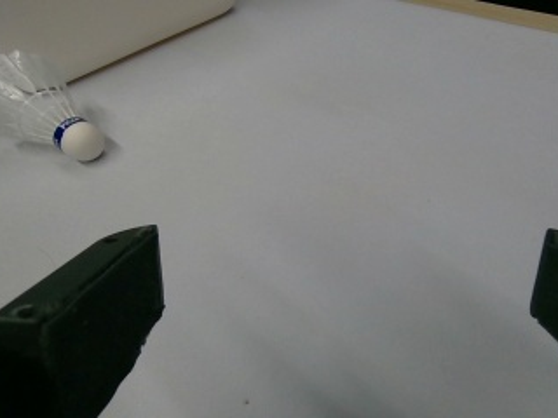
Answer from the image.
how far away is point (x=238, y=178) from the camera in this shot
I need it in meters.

About 0.230 meters.

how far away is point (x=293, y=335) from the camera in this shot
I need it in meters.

About 0.157 meters.

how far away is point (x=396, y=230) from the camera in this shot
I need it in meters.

About 0.184 meters.

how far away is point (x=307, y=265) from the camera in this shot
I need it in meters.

About 0.179 meters.

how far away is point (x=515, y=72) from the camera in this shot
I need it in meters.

About 0.271 meters.

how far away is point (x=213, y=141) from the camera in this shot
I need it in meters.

About 0.260 meters.

